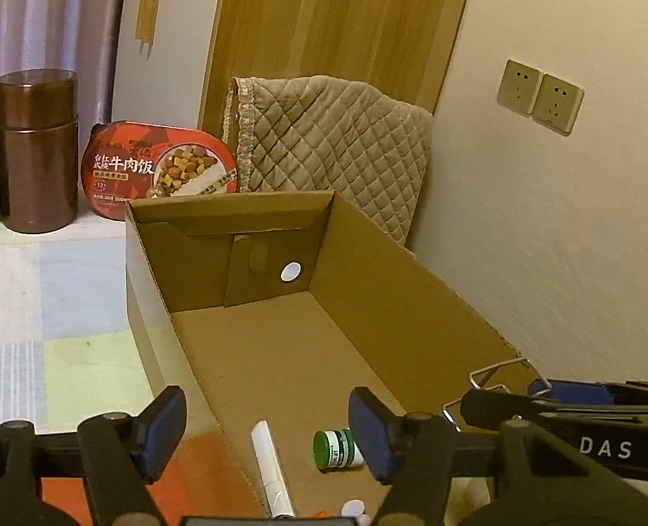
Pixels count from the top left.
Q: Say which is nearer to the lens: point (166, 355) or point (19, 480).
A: Point (19, 480).
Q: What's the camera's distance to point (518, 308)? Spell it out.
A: Eight hundred fourteen millimetres.
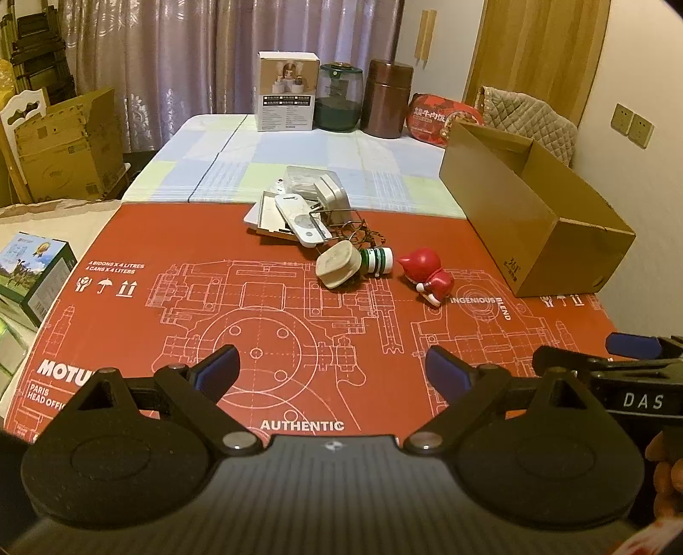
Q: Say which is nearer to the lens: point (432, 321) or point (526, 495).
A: Point (526, 495).
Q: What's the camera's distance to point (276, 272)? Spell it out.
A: Three hundred seventy-two millimetres.
